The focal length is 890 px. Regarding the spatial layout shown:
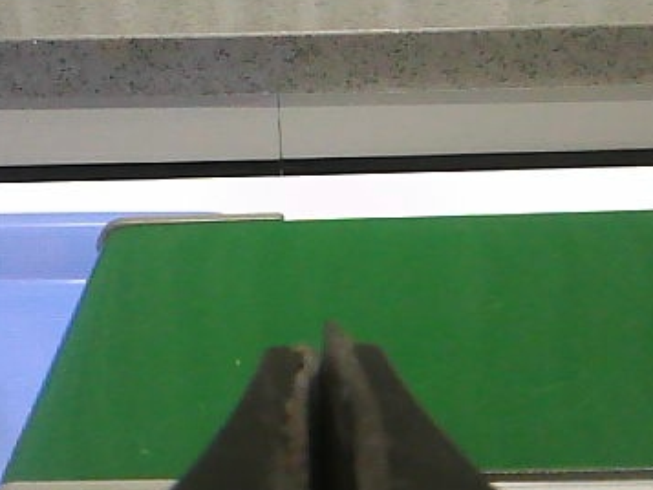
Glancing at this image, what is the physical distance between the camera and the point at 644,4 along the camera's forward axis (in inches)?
21.79

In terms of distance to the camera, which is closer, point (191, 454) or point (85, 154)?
point (191, 454)

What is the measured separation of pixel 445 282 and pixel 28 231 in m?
0.234

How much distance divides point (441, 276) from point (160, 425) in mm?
124

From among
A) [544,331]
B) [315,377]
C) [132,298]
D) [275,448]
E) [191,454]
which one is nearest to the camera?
[275,448]

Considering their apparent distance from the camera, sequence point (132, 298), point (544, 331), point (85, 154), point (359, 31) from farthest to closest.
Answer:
point (85, 154) → point (359, 31) → point (132, 298) → point (544, 331)

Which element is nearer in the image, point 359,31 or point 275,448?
point 275,448

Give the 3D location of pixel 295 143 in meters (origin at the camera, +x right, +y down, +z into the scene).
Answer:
(-0.020, -0.066, 0.578)

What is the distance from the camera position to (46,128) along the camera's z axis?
569 millimetres

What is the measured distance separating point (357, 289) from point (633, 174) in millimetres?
281

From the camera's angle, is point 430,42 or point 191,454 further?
point 430,42

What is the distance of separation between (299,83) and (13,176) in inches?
7.85

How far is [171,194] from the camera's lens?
0.556 metres

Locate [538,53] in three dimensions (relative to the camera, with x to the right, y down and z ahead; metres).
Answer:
(0.126, -0.114, 0.531)

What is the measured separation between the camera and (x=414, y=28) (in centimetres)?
52.9

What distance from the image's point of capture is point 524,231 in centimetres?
37.2

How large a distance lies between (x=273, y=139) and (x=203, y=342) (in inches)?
11.06

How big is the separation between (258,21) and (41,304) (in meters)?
0.220

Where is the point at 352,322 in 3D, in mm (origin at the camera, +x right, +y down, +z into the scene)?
(9, 28, 322)

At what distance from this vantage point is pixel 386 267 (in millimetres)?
352

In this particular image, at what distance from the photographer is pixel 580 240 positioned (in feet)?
1.196

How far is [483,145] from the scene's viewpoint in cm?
57.9

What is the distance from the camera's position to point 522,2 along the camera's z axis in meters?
0.566
